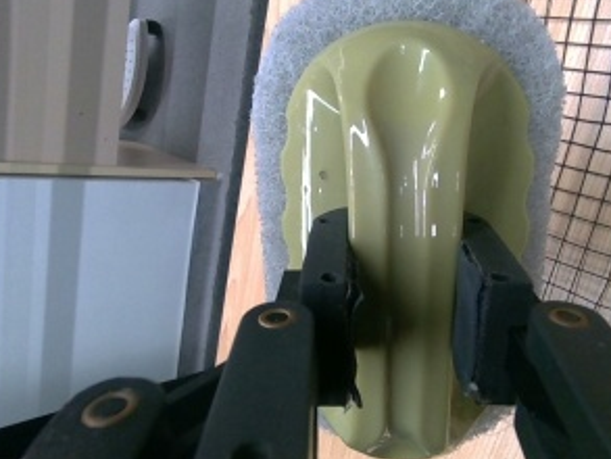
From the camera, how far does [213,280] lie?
5.164 feet

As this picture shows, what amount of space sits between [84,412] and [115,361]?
1.55 m

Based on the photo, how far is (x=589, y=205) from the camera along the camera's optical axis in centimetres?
23.0

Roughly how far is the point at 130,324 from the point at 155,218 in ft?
1.11

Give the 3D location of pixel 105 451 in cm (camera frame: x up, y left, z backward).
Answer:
(-2.5, 2.2, -5.3)

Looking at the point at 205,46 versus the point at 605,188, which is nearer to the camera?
the point at 605,188

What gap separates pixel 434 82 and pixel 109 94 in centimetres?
134.7

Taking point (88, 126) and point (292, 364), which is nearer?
point (292, 364)

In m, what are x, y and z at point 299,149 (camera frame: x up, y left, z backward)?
(0.018, 0.001, -0.104)

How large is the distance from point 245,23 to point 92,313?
974 mm

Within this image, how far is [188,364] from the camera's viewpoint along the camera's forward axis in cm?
162.0

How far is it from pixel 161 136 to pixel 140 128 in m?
0.17

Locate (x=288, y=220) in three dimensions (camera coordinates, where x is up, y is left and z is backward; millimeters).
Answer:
(3, 4, -122)

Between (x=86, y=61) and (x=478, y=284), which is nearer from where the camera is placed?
(x=478, y=284)

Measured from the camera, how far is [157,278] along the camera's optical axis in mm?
1467

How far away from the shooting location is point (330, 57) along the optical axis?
9.1cm

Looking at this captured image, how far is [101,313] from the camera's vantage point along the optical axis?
1.38m

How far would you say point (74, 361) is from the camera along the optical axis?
136.6 centimetres

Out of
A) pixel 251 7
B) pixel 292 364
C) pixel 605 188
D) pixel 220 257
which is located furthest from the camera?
pixel 220 257

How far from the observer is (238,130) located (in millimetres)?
1462

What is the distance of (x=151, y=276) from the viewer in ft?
4.76

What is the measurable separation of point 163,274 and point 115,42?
682 millimetres

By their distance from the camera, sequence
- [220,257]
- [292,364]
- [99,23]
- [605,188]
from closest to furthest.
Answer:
1. [292,364]
2. [605,188]
3. [99,23]
4. [220,257]
